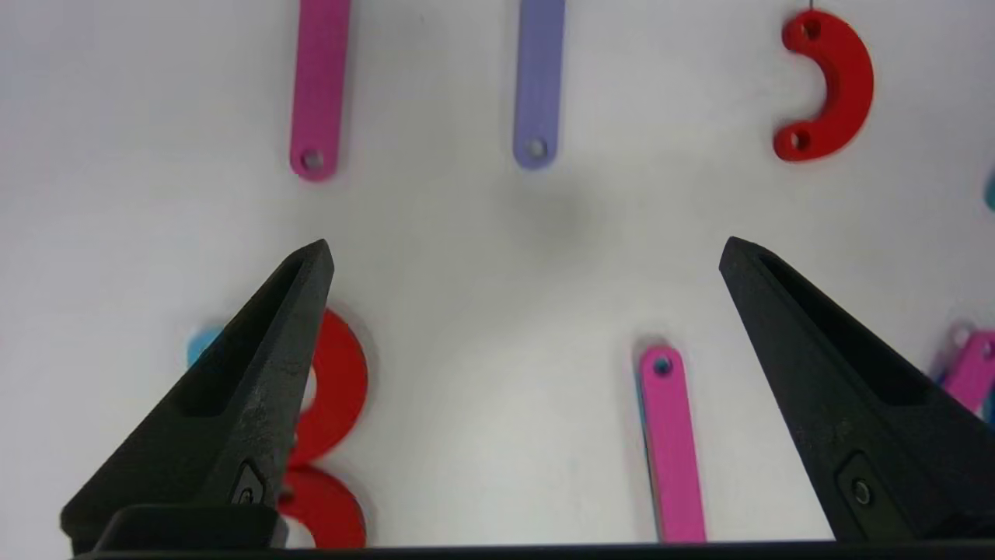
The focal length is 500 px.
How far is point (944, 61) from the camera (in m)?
0.247
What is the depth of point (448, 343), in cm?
22.0
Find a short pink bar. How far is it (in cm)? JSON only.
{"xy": [317, 93], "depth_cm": 19.8}
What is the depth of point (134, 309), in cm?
20.2
